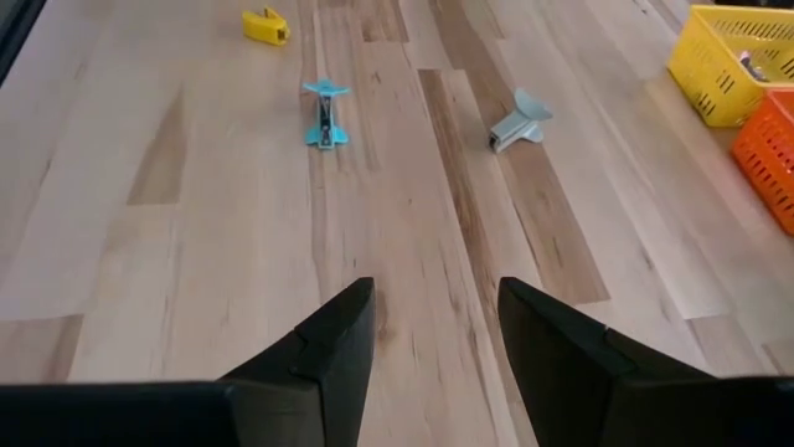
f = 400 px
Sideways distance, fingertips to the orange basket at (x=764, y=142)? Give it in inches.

Right by 10.7 in.

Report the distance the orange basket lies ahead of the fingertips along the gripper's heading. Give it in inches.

8.7 in.

